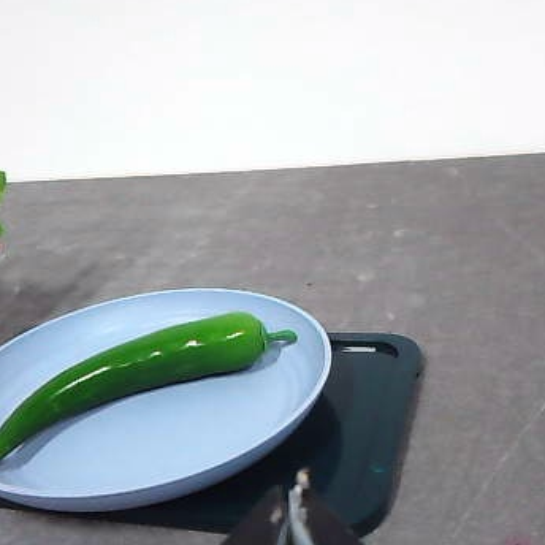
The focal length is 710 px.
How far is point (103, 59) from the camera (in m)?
0.73
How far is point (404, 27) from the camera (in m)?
0.66
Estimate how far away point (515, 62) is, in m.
0.66
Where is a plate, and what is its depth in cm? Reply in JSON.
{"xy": [156, 445], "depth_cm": 35.3}
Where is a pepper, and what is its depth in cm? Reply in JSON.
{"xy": [225, 343], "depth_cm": 38.6}
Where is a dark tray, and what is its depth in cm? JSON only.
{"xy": [352, 438], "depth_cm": 34.6}
